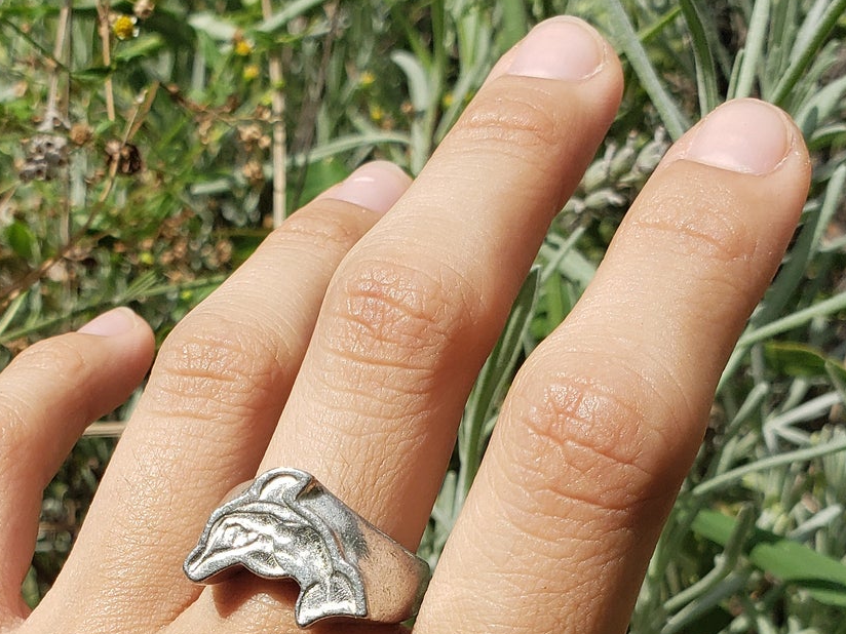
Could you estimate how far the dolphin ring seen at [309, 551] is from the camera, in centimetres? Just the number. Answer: 20.2
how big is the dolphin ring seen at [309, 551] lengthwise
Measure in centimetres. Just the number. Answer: 2.3
